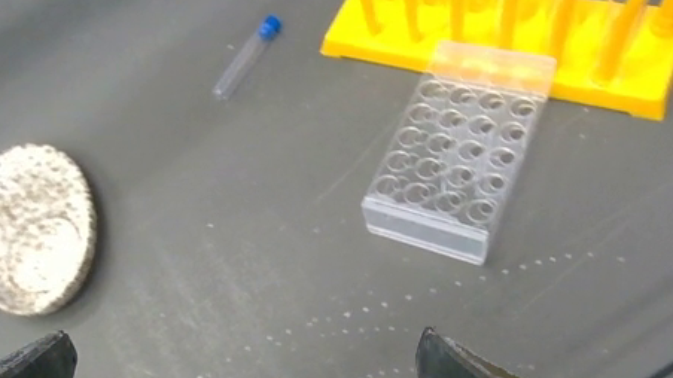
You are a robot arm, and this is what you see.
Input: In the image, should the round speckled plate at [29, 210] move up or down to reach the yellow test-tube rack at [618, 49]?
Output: up
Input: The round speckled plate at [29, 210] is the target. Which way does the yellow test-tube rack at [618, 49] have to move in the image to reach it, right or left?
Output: left
